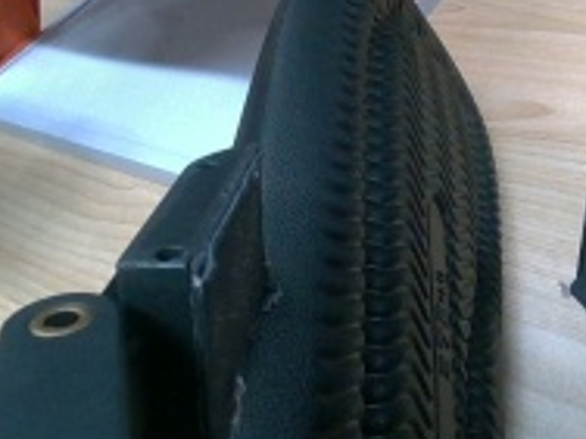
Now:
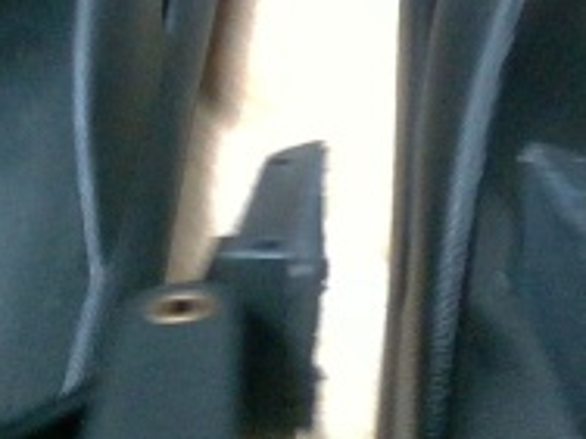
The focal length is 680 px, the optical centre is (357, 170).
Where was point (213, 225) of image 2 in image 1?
out of view
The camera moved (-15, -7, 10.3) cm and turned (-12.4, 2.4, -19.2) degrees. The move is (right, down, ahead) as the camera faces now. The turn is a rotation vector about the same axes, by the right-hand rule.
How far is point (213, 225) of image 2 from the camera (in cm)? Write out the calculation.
Match in image 1: out of view, so can't triangulate
Depth by eye ≈ 16.7 cm
